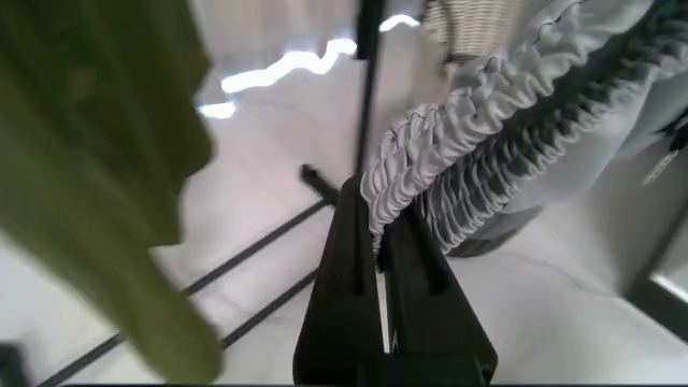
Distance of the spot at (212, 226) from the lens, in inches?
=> 31.3 inches.
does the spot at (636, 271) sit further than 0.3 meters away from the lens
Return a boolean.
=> True
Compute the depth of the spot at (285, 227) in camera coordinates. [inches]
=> It's 31.2 inches away.
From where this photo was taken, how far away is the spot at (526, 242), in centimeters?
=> Estimated at 87.5 centimeters.
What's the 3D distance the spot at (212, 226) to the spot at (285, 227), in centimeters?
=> About 16.8 centimeters, straight-line.
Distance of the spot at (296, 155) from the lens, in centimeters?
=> The camera is 95.8 centimeters from the spot at (296, 155).
